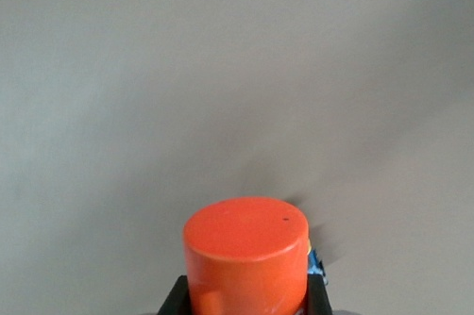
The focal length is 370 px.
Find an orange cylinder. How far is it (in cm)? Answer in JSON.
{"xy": [246, 243], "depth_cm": 12.4}
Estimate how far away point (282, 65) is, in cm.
25.9
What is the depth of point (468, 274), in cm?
34.6
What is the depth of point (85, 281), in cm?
32.4
